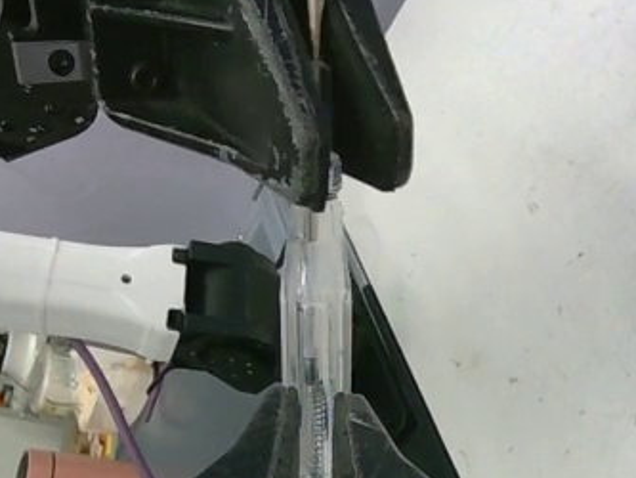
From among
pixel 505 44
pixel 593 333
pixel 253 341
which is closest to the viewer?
pixel 593 333

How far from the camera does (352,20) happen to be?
129 mm

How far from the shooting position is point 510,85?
0.508 metres

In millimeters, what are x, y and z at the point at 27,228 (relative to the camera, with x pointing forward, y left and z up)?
(783, 299, 10)

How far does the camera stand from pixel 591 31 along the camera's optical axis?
0.456 m

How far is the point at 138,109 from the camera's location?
0.554 ft

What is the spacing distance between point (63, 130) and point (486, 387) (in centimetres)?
27.5

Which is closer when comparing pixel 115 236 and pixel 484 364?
pixel 484 364

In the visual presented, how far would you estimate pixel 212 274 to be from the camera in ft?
1.623

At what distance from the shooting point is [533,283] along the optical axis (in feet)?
1.421

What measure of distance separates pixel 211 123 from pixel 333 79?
0.119 ft

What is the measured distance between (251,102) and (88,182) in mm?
667

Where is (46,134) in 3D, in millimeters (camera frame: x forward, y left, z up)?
(304, 107, 41)

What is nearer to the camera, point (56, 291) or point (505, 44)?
point (56, 291)

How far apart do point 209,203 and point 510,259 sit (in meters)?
0.427

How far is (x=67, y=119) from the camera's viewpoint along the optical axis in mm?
297

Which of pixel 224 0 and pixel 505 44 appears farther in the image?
pixel 505 44

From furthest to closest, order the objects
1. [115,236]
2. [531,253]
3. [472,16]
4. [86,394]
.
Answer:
[86,394], [115,236], [472,16], [531,253]

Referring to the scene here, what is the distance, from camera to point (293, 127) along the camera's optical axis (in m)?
0.124

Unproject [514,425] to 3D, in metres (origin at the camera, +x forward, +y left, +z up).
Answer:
(0.411, -0.110, -0.104)

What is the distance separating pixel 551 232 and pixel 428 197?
132 mm

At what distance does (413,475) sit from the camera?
9.6cm

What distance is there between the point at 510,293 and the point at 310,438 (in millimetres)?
340
